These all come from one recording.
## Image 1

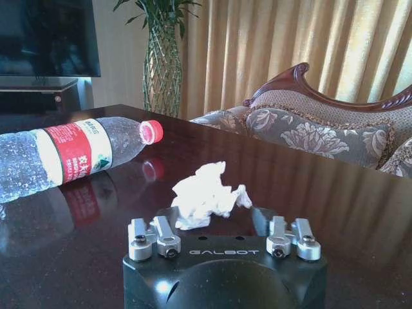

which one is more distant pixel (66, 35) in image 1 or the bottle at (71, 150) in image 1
pixel (66, 35) in image 1
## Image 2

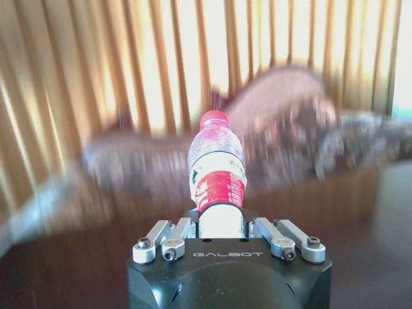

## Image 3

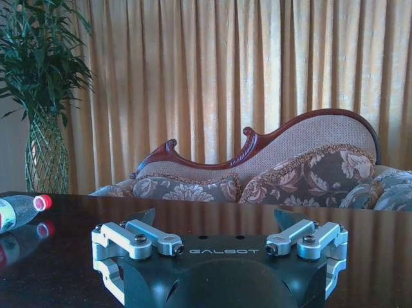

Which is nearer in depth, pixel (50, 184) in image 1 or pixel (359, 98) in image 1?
pixel (50, 184) in image 1
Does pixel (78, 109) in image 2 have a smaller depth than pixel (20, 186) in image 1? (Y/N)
N
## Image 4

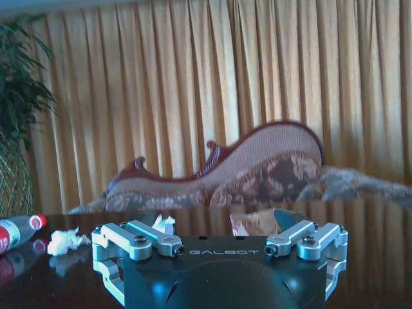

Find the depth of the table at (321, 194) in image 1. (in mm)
276
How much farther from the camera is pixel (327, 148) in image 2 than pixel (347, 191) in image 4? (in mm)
352
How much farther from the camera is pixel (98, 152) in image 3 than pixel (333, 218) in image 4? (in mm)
2063
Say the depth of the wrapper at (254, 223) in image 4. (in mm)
427
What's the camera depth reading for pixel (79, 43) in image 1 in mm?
1984
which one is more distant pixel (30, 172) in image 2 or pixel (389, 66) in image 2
pixel (389, 66) in image 2
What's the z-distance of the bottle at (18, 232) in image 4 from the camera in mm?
527
